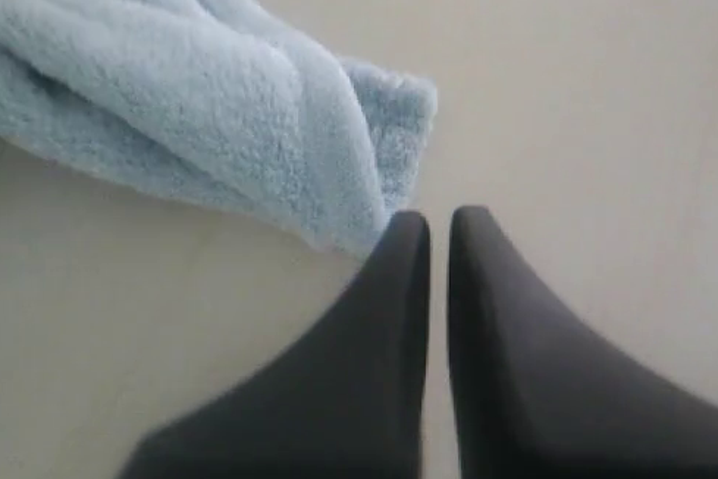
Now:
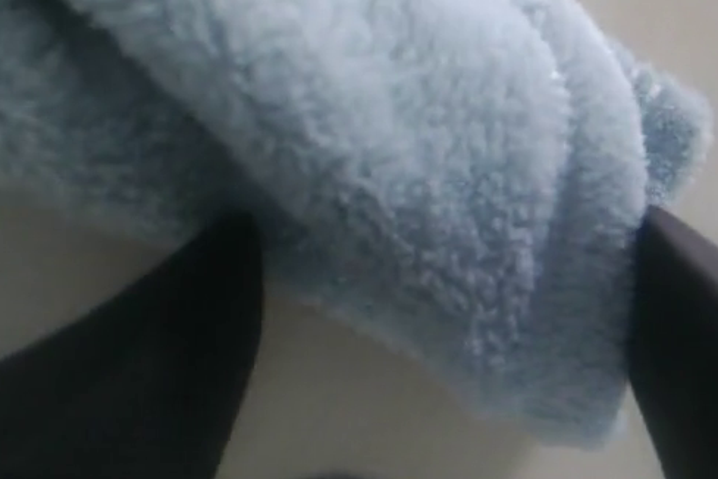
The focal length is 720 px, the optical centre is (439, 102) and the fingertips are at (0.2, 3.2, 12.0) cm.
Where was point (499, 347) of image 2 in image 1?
[294, 190]
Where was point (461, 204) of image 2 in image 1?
[238, 121]
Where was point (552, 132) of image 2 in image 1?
[286, 84]
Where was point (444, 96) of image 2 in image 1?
[216, 77]
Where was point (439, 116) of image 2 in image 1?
[215, 86]
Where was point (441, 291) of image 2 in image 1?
[244, 163]
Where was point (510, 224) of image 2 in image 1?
[271, 127]
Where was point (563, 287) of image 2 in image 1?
[319, 156]
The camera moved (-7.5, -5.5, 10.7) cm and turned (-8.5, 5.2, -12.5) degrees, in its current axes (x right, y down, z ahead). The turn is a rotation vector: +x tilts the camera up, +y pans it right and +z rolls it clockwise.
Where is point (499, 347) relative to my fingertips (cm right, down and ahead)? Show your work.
In image 1: (294, 190)
Lens distortion: small
Corrected for the turn = (294, 190) rotated by (8.5, -5.2, 12.5) degrees = (221, 43)
Shift in y = 43 − 347 = -304 px
Pixels from centre = 43 − 102 = -59 px
Depth = (focal length × move down − pixels from centre × move ahead) ÷ shift = (720 × (-5.5) − (-59) × 10.7) ÷ (-304) = (-3960 − (-631.3)) ÷ (-304) = -3328.7 ÷ (-304) = 10.9 cm
Right of the camera = (x − centre x) × depth ÷ focal length = (499 − 439) × 10.9 ÷ 720 = 0.9 cm
Down from the camera = (y − centre y) × depth ÷ focal length = (347 − 102) × 10.9 ÷ 720 = 3.7 cm
From the fingertips = (right, down, depth) − fingertips = (0.9, 3.7, 10.9) − (0.2, 3.2, 12.0) = (0.7, 0.5, -1.1) cm
Between the fingers? yes
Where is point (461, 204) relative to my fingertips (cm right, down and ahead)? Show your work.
In image 1: (238, 121)
Lens distortion: small
Corrected for the turn = (238, 121) rotated by (8.5, -5.2, 12.5) degrees = (176, -40)
Shift in x = 176 − 461 = -285 px
Pixels from centre = 176 − 439 = -263 px
Depth = (focal length × move right − pixels from centre × move ahead) ÷ shift = (720 × (-7.5) − (-263) × 10.7) ÷ (-285) = (-5400 − (-2814.1)) ÷ (-285) = -2585.9 ÷ (-285) = 9.1 cm
Right of the camera = (x − centre x) × depth ÷ focal length = (461 − 439) × 9.1 ÷ 720 = 0.3 cm
Down from the camera = (y − centre y) × depth ÷ focal length = (204 − 102) × 9.1 ÷ 720 = 1.3 cm
From the fingertips = (right, down, depth) − fingertips = (0.3, 1.3, 9.1) − (0.2, 3.2, 12.0) = (0.1, -1.9, -2.9) cm
Between the fingers? no
